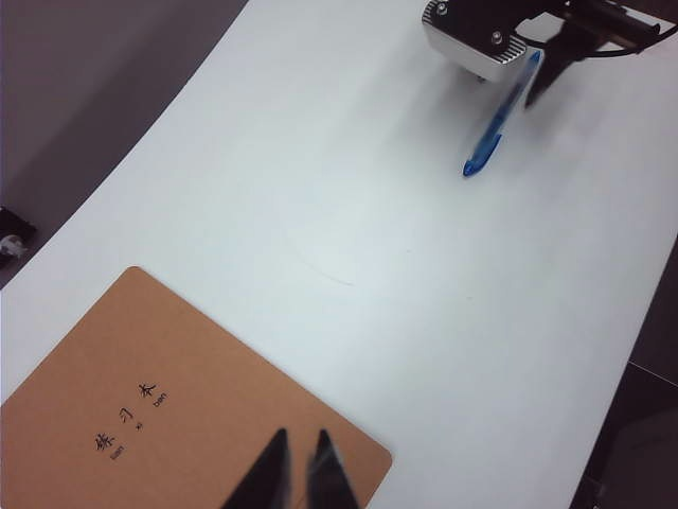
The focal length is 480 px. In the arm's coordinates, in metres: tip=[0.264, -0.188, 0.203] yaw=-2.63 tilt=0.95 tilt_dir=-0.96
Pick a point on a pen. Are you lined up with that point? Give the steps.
Pen: at (498, 125)
Spot straight below the gripper: (382, 472)
Offset right in the picture ≈ 0.104 m
Offset up in the picture ≈ 0.273 m
Picture right, in the arm's axes = (cos(yaw), sin(yaw)) = (cos(-2.63), sin(-2.63)) = (-0.872, -0.490)
Picture up, in the arm's axes = (-sin(yaw), cos(yaw)) = (0.490, -0.872)
Move = offset right × picture right + offset up × picture up = 0.104 × (-0.872, -0.490) + 0.273 × (0.490, -0.872) = (0.043, -0.289) m
New position = tip + move = (0.264, -0.188) + (0.043, -0.289) = (0.307, -0.477) m
Length of the move = √(0.043² + (-0.289)²) = 0.292 m
Lined up (within 0.02 m)? 0.292 ≥ 0.02, so no
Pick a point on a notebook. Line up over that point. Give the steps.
Notebook: at (179, 414)
Spot straight below the gripper: (382, 472)
Offset right in the picture ≈ -0.143 m
Offset up in the picture ≈ 0.036 m
Picture right, in the arm's axes = (cos(yaw), sin(yaw)) = (cos(-2.63), sin(-2.63)) = (-0.872, -0.490)
Picture up, in the arm's axes = (-sin(yaw), cos(yaw)) = (0.490, -0.872)
Move = offset right × picture right + offset up × picture up = -0.143 × (-0.872, -0.490) + 0.036 × (0.490, -0.872) = (0.142, 0.039) m
New position = tip + move = (0.264, -0.188) + (0.142, 0.039) = (0.406, -0.149) m
Length of the move = √(0.142² + 0.039²) = 0.147 m
Lined up already (within 0.02 m)? 0.147 ≥ 0.02, so no
